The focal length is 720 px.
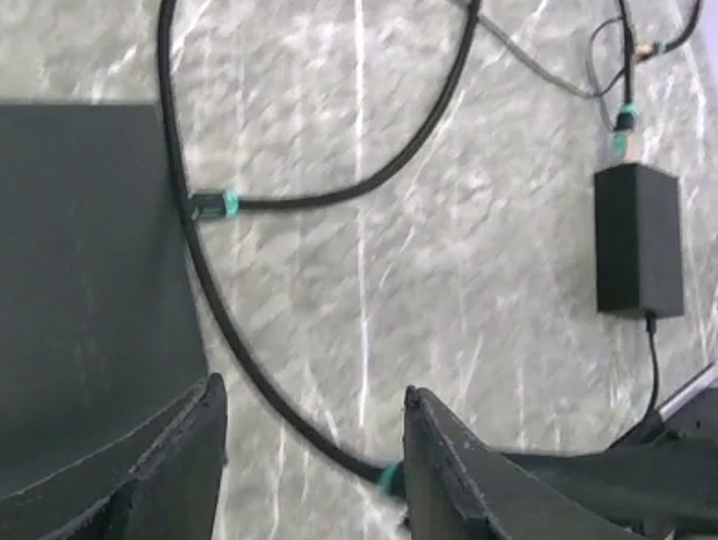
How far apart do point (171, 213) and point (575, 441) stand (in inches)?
12.68

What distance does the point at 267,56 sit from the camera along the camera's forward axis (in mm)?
377

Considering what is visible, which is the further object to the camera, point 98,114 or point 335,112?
point 335,112

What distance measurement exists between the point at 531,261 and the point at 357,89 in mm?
167

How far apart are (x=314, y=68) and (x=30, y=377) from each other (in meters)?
0.22

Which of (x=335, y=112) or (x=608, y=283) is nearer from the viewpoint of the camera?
(x=335, y=112)

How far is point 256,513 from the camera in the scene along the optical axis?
334 mm

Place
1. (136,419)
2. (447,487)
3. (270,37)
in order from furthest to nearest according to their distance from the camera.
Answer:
(270,37), (136,419), (447,487)

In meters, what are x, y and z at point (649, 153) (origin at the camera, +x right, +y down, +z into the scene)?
(0.235, -0.094, 0.592)

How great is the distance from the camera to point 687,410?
0.56m

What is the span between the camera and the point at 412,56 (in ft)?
1.45

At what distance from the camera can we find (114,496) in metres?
0.09

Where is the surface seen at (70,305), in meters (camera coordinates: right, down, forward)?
(-0.111, 0.014, 0.273)

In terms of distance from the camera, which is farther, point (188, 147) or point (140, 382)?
point (188, 147)

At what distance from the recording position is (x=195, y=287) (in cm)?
33.3

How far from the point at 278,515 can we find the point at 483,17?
34.4cm

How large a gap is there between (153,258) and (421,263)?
174 mm

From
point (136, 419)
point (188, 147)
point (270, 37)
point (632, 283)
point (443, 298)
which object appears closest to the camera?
point (136, 419)

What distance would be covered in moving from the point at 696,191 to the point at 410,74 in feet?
1.08

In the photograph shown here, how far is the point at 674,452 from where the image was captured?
0.15 meters

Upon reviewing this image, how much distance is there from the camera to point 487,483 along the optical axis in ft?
0.30

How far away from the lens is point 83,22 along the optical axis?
31.9 centimetres

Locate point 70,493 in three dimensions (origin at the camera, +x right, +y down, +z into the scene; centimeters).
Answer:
(-3.5, 2.7, 8.6)
